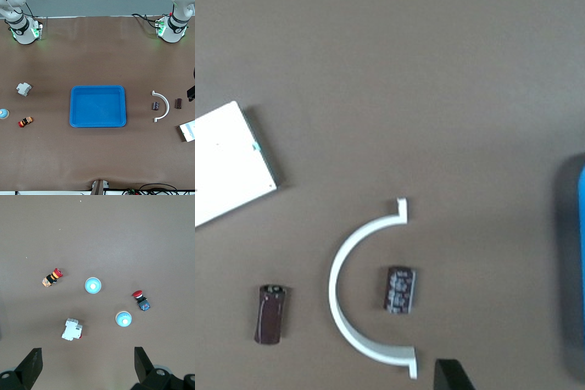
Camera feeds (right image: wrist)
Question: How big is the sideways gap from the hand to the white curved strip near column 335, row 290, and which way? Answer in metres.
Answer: 0.022m right

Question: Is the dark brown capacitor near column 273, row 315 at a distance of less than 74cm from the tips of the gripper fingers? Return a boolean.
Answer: true

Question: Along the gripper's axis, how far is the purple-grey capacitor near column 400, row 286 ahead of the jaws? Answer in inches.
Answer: 13.3in

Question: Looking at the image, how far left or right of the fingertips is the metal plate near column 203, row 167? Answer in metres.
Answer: 0.116m left

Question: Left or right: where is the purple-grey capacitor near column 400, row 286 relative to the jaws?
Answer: right

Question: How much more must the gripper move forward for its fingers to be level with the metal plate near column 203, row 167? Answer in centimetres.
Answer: 33.1cm

